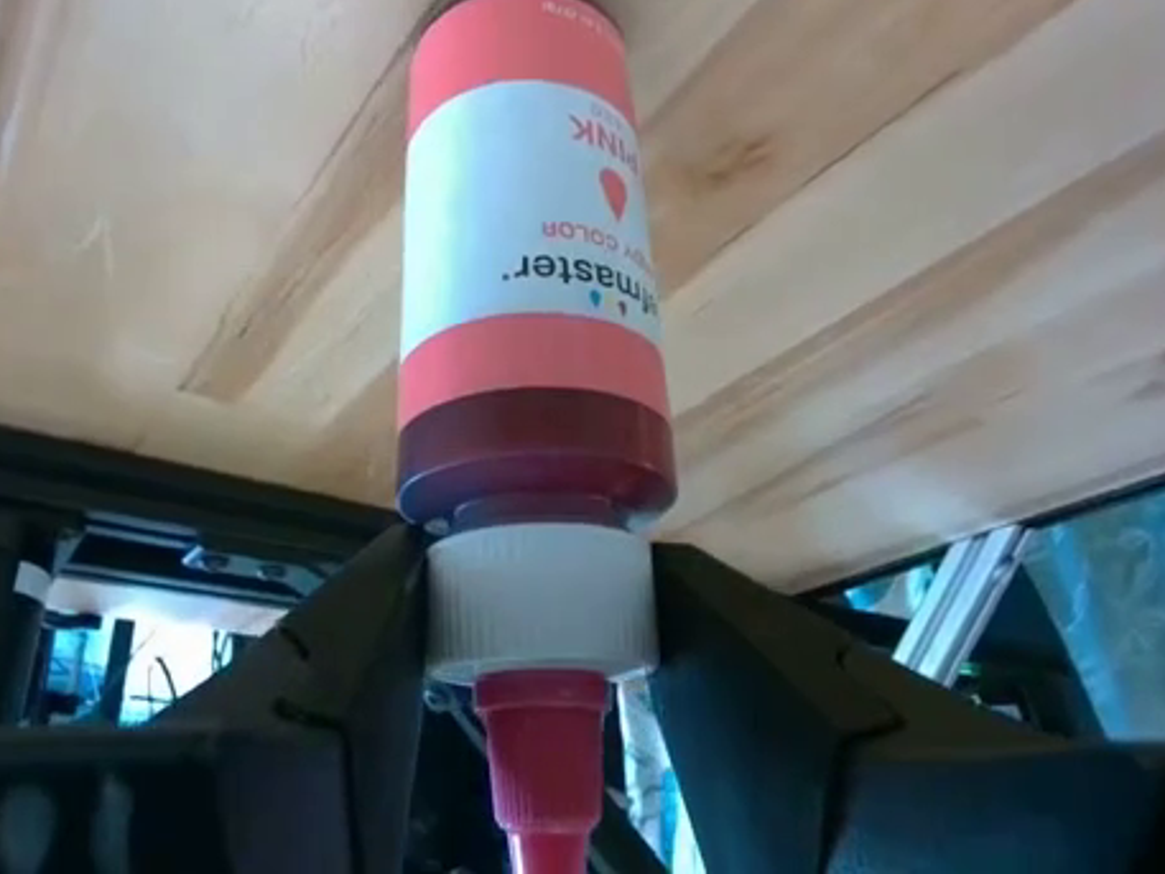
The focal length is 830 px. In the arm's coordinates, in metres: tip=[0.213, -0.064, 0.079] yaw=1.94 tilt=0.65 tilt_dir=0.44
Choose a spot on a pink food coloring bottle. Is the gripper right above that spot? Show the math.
Pink food coloring bottle: pixel (536, 261)
Spot straight below the gripper: (495, 145)
Error right in the image ≈ 0.000 m
Error up in the image ≈ 0.027 m, ignoring height (the point only appears below the landing spot because of the viewpoint)
Image right, in the arm's axes = (cos(yaw), sin(yaw)) = (cos(1.94), sin(1.94)) = (-0.361, 0.933)
Image up, in the arm's axes = (-sin(yaw), cos(yaw)) = (-0.933, -0.361)
Move = error right * image right + error up * image up = 0.000 * (-0.361, 0.933) + 0.027 * (-0.933, -0.361) = (-0.025, -0.010) m
Goal = tip + move = (0.213, -0.064) + (-0.025, -0.010) = (0.188, -0.074) m
Distance to move = sqrt((-0.025)^2 + (-0.010)^2) = 0.027 m
Lined up (within 0.02 m)? 0.027 >= 0.02, so no
